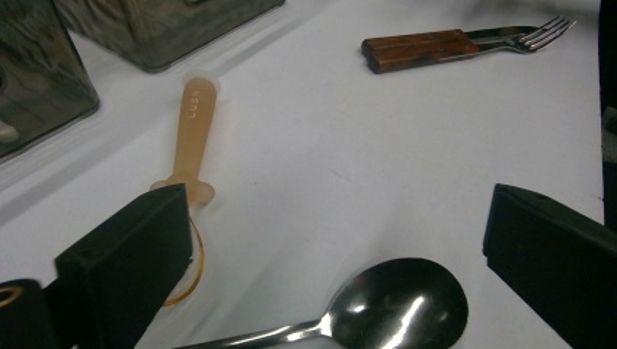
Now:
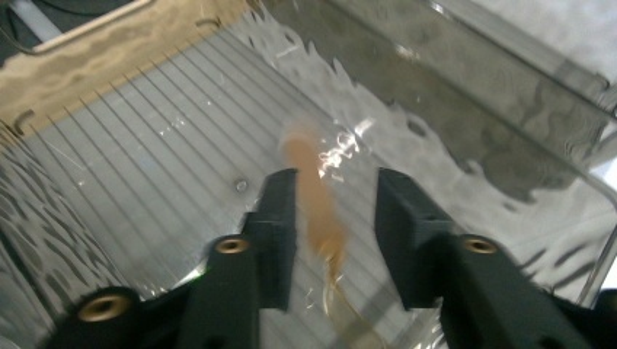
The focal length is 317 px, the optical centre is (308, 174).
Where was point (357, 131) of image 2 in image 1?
out of view
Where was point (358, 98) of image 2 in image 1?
out of view
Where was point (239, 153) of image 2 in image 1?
out of view
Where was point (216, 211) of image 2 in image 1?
out of view
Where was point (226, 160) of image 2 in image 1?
out of view
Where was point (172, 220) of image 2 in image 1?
out of view
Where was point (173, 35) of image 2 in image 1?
out of view
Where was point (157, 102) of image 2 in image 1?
out of view
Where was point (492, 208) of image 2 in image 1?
out of view
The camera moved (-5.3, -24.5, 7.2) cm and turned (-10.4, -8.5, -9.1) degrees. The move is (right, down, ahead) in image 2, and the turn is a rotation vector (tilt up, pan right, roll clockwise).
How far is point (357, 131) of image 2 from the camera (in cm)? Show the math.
In image 1: out of view, so can't triangulate
Depth by eye ≈ 19.9 cm
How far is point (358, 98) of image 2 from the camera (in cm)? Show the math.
In image 1: out of view, so can't triangulate
Depth by eye ≈ 18.0 cm
